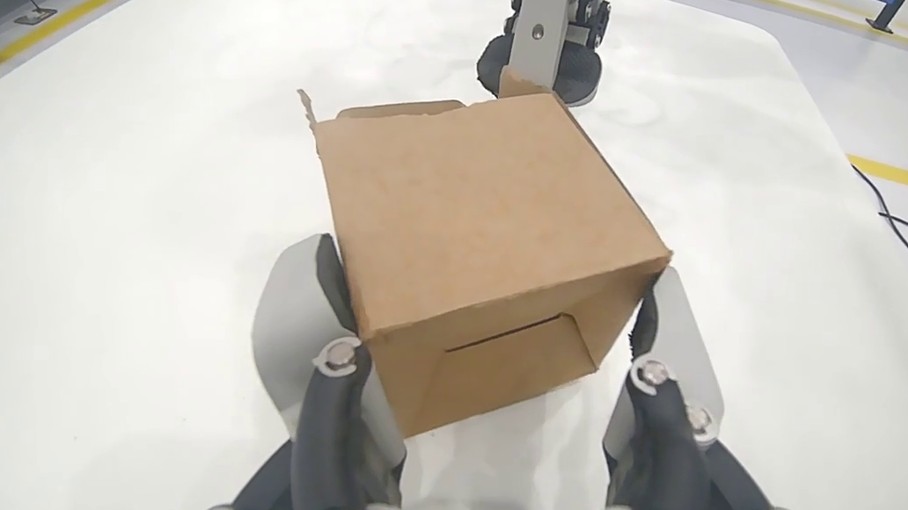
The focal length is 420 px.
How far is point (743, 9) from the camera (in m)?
2.272
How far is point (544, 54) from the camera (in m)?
0.182
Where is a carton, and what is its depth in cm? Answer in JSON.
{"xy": [484, 218], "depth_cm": 11.3}
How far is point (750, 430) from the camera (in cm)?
17.3
